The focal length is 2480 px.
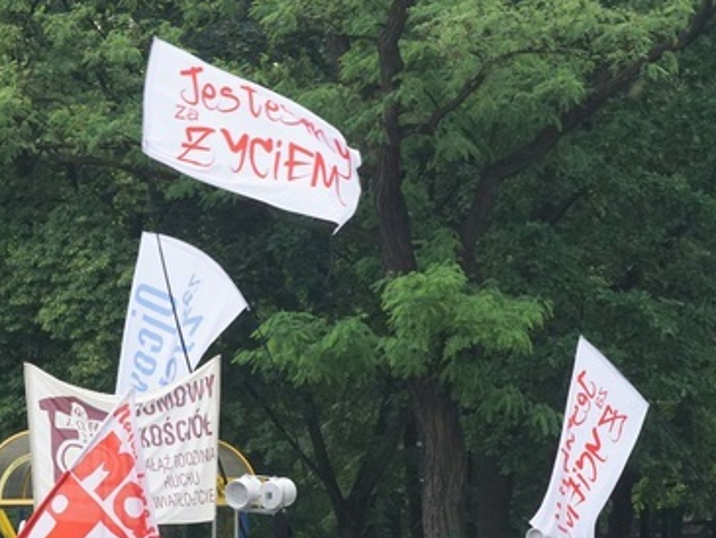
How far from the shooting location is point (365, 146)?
98.8 ft

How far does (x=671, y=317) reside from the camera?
103 ft

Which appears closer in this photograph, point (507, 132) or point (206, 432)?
point (206, 432)

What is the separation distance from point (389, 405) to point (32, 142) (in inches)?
322

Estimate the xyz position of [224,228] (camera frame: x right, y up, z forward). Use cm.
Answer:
(-181, 54, 3351)

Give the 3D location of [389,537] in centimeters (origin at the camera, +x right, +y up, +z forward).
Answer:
(59, -508, 4699)

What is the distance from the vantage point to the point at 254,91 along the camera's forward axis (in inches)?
694

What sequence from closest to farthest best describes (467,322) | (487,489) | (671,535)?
(467,322) < (487,489) < (671,535)

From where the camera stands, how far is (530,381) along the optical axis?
1232 inches

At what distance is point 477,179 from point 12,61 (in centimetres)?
621

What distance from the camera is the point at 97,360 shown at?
31522 millimetres

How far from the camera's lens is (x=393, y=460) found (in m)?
40.5

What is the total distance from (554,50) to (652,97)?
387 cm

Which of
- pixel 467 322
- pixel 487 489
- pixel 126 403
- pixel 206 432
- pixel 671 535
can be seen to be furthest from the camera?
pixel 671 535

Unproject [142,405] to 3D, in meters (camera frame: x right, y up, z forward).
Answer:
(-1.38, -0.87, 15.82)

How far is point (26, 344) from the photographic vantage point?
33474 millimetres

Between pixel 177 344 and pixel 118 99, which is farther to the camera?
pixel 118 99

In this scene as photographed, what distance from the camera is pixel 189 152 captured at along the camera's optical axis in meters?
17.5

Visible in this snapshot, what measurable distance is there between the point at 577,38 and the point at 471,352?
3.99m

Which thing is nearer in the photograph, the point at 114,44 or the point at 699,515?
the point at 114,44

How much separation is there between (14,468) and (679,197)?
472 inches

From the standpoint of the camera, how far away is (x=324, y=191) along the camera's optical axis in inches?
690

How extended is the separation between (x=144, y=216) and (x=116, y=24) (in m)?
2.61
